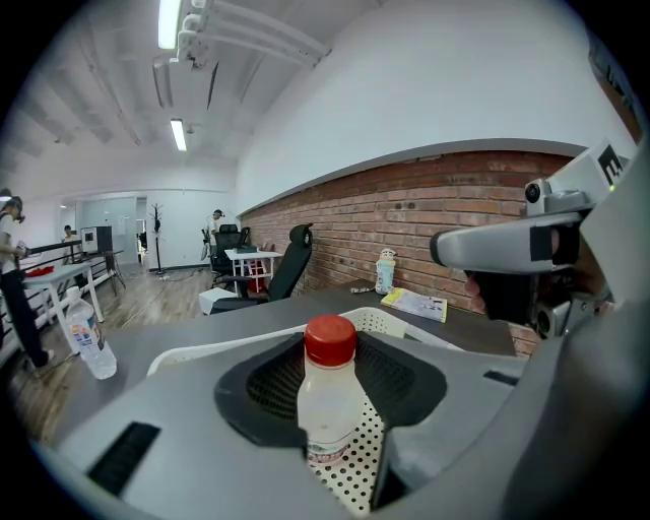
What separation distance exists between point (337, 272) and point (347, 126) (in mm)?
992

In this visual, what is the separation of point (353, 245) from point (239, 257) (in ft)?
4.25

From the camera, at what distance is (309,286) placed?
145.1 cm

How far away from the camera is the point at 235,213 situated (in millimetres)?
3978

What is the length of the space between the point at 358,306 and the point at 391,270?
0.25 m

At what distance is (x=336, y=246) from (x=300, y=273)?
352mm

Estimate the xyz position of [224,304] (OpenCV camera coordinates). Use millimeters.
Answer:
(-542, 247, 720)

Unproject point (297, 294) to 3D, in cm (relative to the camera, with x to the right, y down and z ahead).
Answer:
(-31.9, 39.5, 164.8)

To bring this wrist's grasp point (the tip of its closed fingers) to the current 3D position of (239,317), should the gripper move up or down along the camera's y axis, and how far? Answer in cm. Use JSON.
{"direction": "down", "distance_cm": 14.8}

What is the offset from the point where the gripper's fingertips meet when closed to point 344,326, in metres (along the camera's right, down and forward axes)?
(0.005, -0.005, -0.006)

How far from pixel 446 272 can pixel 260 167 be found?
2556mm

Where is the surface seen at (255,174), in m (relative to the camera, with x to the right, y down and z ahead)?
(-1.173, -1.399, 2.235)

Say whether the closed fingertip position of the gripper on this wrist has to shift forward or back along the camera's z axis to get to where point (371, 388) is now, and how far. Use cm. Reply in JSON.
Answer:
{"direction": "back", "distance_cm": 3.2}

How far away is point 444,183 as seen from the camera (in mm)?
554

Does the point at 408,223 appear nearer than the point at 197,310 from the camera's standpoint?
Yes

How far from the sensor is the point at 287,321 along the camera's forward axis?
0.48m

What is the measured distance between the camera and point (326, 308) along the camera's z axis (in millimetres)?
582

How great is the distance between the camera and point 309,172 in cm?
108.7

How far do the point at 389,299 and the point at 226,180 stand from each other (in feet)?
16.33

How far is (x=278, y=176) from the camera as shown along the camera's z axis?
1515 millimetres

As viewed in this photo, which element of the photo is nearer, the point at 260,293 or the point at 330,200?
the point at 330,200

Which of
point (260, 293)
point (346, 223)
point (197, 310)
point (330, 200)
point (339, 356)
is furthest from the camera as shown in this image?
point (260, 293)

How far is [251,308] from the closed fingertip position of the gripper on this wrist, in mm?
531

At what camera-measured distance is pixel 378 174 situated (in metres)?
0.81

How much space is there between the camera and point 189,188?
10.062 feet

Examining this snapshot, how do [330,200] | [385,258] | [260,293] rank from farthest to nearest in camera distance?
[260,293] → [330,200] → [385,258]

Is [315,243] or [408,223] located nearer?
[408,223]
